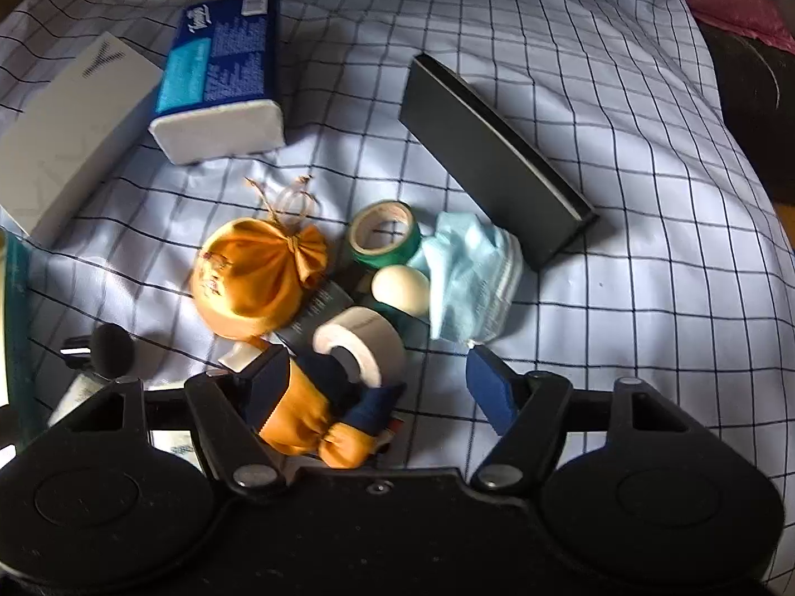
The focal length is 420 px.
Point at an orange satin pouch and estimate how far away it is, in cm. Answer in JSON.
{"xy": [253, 271], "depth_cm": 23.6}
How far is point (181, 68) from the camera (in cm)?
27.4
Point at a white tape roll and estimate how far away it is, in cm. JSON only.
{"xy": [361, 331], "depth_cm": 21.8}
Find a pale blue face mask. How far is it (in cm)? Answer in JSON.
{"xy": [473, 263], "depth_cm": 24.5}
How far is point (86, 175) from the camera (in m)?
0.28
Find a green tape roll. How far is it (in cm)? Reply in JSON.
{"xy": [389, 211], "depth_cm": 28.4}
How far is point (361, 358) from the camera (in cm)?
21.6
